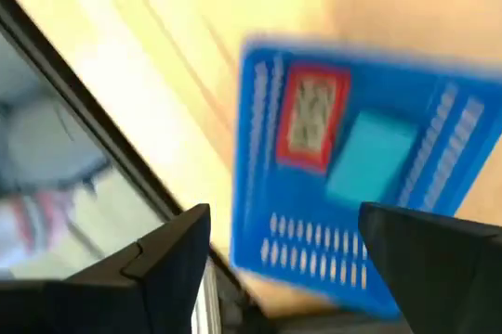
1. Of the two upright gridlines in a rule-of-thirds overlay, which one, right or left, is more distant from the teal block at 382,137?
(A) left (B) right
A
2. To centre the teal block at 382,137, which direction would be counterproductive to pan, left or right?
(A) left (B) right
A
